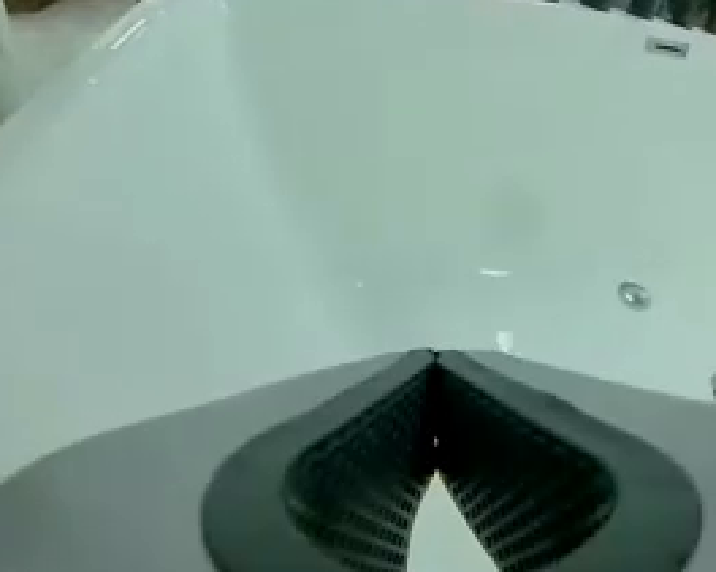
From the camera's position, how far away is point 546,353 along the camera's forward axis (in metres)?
0.602

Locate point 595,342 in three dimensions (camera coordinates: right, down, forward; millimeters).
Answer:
(375, 111, 616)

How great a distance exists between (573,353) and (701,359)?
251 millimetres

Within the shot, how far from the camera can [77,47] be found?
5.285 feet

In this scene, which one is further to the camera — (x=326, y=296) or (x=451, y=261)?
(x=451, y=261)

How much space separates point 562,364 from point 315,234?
411 mm

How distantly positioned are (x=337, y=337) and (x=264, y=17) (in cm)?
38.4

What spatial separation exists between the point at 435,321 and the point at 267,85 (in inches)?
16.20

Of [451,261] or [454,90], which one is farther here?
[451,261]

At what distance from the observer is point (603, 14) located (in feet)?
1.394

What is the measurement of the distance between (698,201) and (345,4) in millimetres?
824

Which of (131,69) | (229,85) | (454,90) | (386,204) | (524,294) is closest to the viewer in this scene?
(131,69)

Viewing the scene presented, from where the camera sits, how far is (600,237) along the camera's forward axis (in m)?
0.684

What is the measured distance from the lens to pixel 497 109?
503mm

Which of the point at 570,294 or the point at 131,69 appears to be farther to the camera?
the point at 570,294

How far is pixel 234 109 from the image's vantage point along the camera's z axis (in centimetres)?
39.9

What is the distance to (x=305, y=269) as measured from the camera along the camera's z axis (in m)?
0.494

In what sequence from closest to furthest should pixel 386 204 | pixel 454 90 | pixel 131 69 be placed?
1. pixel 131 69
2. pixel 454 90
3. pixel 386 204

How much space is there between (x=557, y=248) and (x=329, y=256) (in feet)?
1.326

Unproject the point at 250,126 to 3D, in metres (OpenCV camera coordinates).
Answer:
(-0.122, -0.168, 0.425)

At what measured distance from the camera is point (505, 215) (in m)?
0.614

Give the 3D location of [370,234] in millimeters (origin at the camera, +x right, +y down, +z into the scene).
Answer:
(16, -72, 584)

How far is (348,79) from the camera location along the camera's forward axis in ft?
1.487
